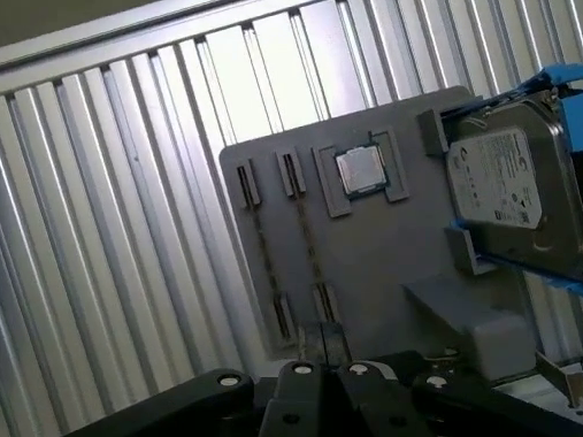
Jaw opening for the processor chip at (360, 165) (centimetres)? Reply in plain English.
Roughly 3.4 cm.
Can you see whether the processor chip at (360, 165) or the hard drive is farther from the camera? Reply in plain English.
The processor chip, I'd say.
